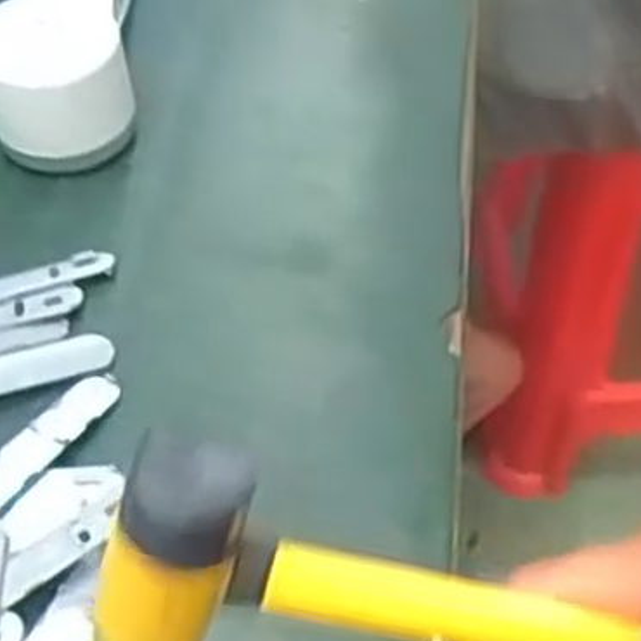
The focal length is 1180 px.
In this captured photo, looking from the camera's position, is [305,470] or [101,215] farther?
[101,215]

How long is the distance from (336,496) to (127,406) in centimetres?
8.5

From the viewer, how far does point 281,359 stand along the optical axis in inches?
17.53

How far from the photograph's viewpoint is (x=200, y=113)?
0.533 meters

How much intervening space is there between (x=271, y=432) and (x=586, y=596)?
18.5 cm

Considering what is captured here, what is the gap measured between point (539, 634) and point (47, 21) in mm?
349

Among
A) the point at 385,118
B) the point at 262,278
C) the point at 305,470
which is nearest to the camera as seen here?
the point at 305,470

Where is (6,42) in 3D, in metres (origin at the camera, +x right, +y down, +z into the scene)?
(-0.125, -0.111, 0.481)

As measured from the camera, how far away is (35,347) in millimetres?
439

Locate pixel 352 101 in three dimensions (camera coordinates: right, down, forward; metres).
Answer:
(0.015, -0.099, 0.533)

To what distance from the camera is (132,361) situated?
0.444 metres

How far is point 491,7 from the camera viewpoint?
0.784m

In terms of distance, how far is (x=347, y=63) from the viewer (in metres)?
0.552

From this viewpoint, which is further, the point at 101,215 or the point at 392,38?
the point at 392,38

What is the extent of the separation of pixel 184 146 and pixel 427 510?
8.21 inches

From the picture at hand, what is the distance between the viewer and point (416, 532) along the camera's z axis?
0.397 meters

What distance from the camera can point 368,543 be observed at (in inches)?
15.59

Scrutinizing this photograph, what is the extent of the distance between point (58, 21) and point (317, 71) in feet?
0.387

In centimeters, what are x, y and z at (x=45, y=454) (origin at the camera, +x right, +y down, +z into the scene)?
(-9.1, 4.5, 40.7)

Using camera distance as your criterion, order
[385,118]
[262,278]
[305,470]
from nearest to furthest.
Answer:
[305,470]
[262,278]
[385,118]

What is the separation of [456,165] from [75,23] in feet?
0.559

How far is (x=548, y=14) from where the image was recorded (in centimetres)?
79.7
